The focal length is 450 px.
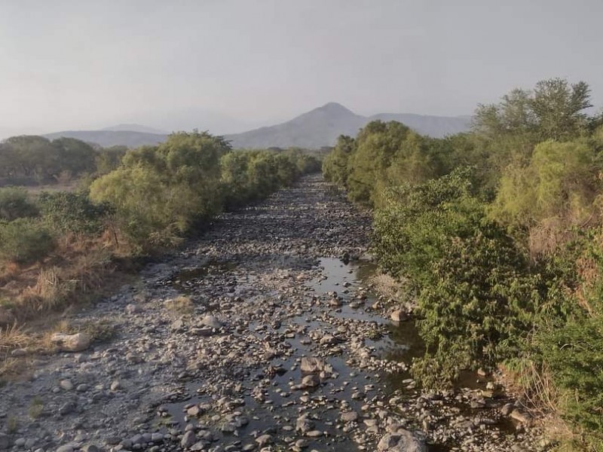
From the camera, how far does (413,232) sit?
1780 centimetres

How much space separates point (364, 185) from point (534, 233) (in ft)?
120

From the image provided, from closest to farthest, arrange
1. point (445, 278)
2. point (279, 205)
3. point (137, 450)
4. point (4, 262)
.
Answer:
point (137, 450)
point (445, 278)
point (4, 262)
point (279, 205)

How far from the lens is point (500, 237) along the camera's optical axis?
16062 mm

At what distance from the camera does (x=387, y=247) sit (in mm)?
21484

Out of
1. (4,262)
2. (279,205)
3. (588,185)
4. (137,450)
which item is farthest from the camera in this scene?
(279,205)

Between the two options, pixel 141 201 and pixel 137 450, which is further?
pixel 141 201

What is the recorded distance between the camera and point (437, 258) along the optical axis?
16.1 m

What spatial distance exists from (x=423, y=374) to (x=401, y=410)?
73.9 inches

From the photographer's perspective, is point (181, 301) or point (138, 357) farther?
point (181, 301)

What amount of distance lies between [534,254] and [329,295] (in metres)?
10.9

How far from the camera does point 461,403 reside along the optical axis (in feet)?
43.7

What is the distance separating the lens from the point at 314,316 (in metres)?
21.0

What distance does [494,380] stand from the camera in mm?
14406

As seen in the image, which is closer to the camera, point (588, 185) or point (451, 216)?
point (451, 216)

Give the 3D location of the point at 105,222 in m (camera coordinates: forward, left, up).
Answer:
(31.66, 13.85, 0.24)

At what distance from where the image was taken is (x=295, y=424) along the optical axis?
1257 cm

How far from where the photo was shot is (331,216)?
50969 millimetres

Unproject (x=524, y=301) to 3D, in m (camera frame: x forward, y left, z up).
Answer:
(13.08, -6.54, -2.22)

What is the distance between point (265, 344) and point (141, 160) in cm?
2935

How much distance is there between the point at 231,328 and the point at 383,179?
1111 inches

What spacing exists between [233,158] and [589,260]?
2127 inches

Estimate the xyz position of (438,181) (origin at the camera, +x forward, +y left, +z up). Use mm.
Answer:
(22531, -6896, 2261)
